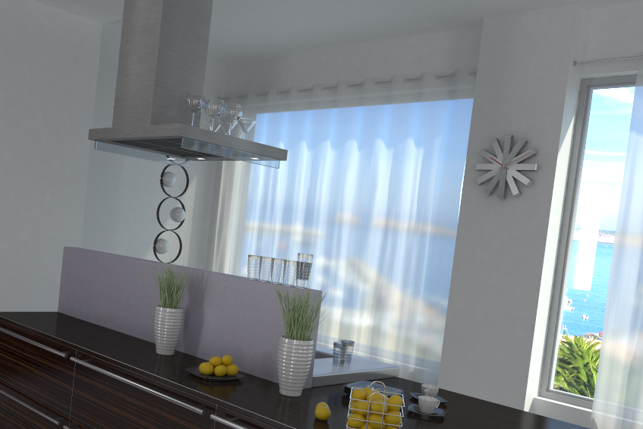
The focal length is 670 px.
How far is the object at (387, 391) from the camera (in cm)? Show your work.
Edge pixels: (343, 390), (404, 392)
Real size ~ 27.3 cm
Size in pixels = sqrt((404 - 343)**2 + (392 - 390)**2) = 61 px
Depth = focal length * real size / size in pixels = 670 * 27.3 / 61 = 299.9 cm
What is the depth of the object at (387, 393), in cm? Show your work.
Edge pixels: (343, 391), (404, 392)
Real size ~ 27.2 cm
Size in pixels = sqrt((404 - 343)**2 + (392 - 391)**2) = 61 px
Depth = focal length * real size / size in pixels = 670 * 27.2 / 61 = 298.8 cm
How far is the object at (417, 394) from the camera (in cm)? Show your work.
Edge pixels: (410, 395), (446, 400)
Real size ~ 16.9 cm
Size in pixels = sqrt((446 - 410)**2 + (400 - 395)**2) = 36 px
Depth = focal length * real size / size in pixels = 670 * 16.9 / 36 = 314.5 cm
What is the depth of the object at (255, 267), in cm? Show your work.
Edge pixels: (255, 255), (253, 279)
Real size ~ 12.0 cm
Size in pixels = sqrt((255 - 253)**2 + (279 - 255)**2) = 24 px
Depth = focal length * real size / size in pixels = 670 * 12.0 / 24 = 335.0 cm
